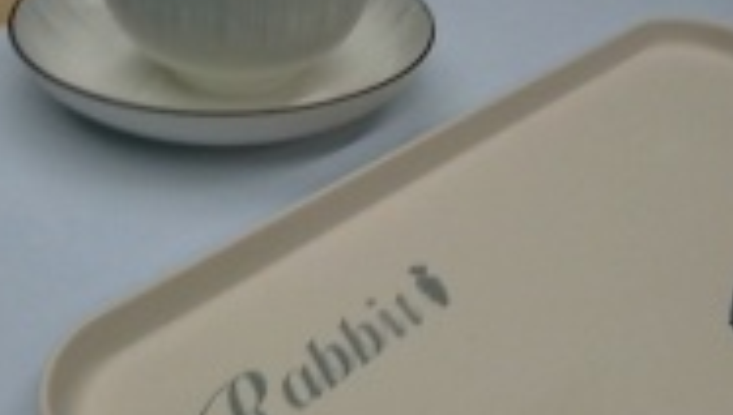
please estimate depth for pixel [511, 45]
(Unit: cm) about 43.8 centimeters
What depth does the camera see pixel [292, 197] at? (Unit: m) about 0.313 meters
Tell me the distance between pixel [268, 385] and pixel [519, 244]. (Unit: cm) about 10.7 centimeters
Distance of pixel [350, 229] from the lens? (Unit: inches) about 11.6 inches
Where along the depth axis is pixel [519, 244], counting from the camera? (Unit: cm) about 29.7 centimeters
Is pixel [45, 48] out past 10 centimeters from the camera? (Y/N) Y
